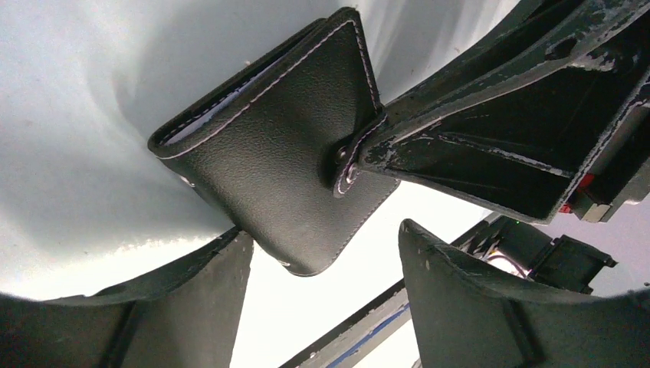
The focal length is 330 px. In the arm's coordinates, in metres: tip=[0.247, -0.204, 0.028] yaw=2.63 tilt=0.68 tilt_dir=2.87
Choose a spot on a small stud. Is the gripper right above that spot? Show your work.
Small stud: at (351, 172)
Going straight down, the gripper lands at: (320, 222)
Error right in the picture ~ 0.015 m
Error up in the picture ~ 0.024 m
Picture right, in the arm's axes = (cos(yaw), sin(yaw)) = (cos(2.63), sin(2.63)) = (-0.872, 0.490)
Picture up, in the arm's axes = (-sin(yaw), cos(yaw)) = (-0.490, -0.872)
Move = error right * picture right + error up * picture up = 0.015 * (-0.872, 0.490) + 0.024 * (-0.490, -0.872) = (-0.025, -0.014) m
Target = tip + move = (0.247, -0.204) + (-0.025, -0.014) = (0.222, -0.218) m
Length of the move = sqrt((-0.025)**2 + (-0.014)**2) = 0.029 m
Lined up (within 0.02 m)? 0.029 >= 0.02, so no
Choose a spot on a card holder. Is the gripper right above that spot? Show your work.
Card holder: at (269, 161)
Going straight down, the gripper lands at: (320, 222)
Error right in the picture ~ -0.020 m
Error up in the picture ~ 0.043 m
Picture right, in the arm's axes = (cos(yaw), sin(yaw)) = (cos(2.63), sin(2.63)) = (-0.872, 0.490)
Picture up, in the arm's axes = (-sin(yaw), cos(yaw)) = (-0.490, -0.872)
Move = error right * picture right + error up * picture up = -0.020 * (-0.872, 0.490) + 0.043 * (-0.490, -0.872) = (-0.004, -0.047) m
Target = tip + move = (0.247, -0.204) + (-0.004, -0.047) = (0.243, -0.251) m
Length of the move = sqrt((-0.004)**2 + (-0.047)**2) = 0.047 m
Lined up (within 0.02 m)? 0.047 >= 0.02, so no
